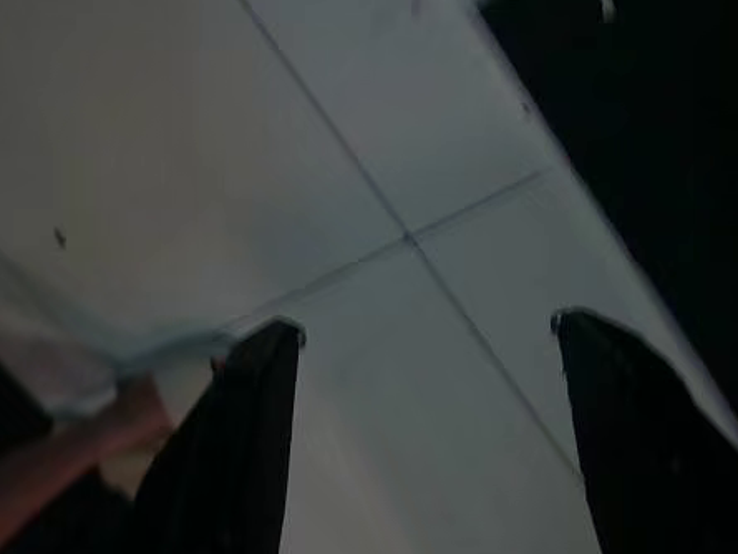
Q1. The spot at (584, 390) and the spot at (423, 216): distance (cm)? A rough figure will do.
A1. approx. 51 centimeters

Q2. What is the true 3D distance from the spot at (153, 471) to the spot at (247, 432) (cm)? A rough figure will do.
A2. approx. 1 centimeter

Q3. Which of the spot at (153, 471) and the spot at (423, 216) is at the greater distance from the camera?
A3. the spot at (423, 216)

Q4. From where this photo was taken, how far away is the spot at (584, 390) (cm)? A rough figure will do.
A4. approx. 10 centimeters

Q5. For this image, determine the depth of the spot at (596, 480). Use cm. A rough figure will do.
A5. approx. 9 centimeters

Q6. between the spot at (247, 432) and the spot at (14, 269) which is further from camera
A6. the spot at (14, 269)

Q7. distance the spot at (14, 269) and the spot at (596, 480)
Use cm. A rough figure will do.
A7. approx. 90 centimeters

